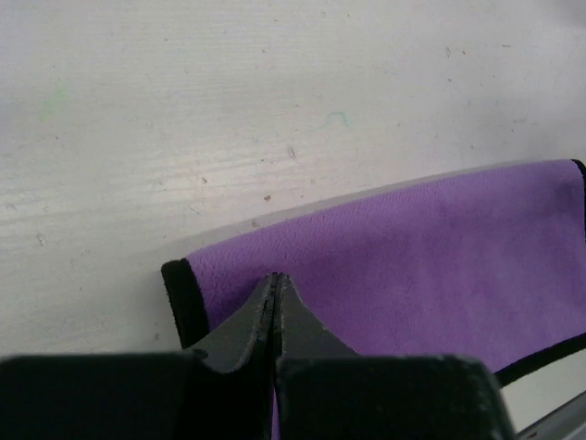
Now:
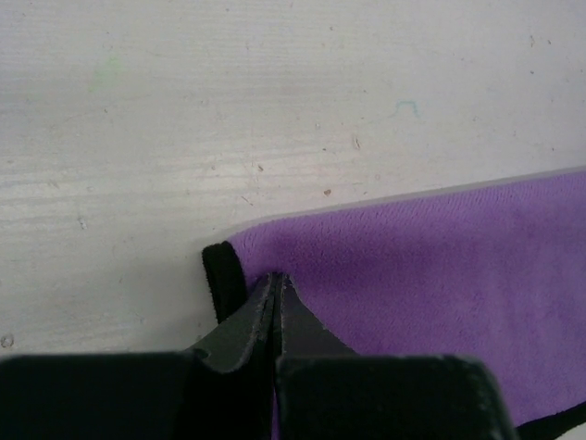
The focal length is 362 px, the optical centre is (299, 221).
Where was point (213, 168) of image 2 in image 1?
[160, 183]
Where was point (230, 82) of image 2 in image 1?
[172, 105]
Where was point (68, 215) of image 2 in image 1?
[27, 234]
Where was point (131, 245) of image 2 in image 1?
[89, 256]
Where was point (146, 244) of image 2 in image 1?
[103, 255]
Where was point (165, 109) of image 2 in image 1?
[113, 133]
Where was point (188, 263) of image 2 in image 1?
[143, 269]
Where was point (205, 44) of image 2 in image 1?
[147, 71]
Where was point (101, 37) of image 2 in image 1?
[48, 70]
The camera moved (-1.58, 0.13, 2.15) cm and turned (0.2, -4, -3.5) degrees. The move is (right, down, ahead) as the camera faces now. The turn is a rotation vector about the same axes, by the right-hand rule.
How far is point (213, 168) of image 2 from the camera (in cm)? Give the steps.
In image 1: (160, 183)
Lens distortion: small
Without the rotation = (160, 183) rotated by (-0.2, 4, 3.5) degrees = (191, 178)
Parallax in x = 191 - 213 = -22 px
Pixels from centre = 191 - 299 = -108 px
Depth = (focal length * move right - pixels from centre * move ahead) / parallax = (362 * (-1.58) - (-108) * 2.15) / (-22) = (-571.96 - (-232.2)) / (-22) = -339.76 / (-22) = 15.4 cm
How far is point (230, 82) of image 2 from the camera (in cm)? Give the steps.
In image 1: (172, 105)
Lens distortion: small
Without the rotation = (172, 105) rotated by (-0.2, 4, 3.5) degrees = (207, 102)
Parallax in x = 207 - 230 = -23 px
Pixels from centre = 207 - 299 = -92 px
Depth = (focal length * move right - pixels from centre * move ahead) / parallax = (362 * (-1.58) - (-92) * 2.15) / (-23) = (-571.96 - (-197.8)) / (-23) = -374.16 / (-23) = 16.3 cm
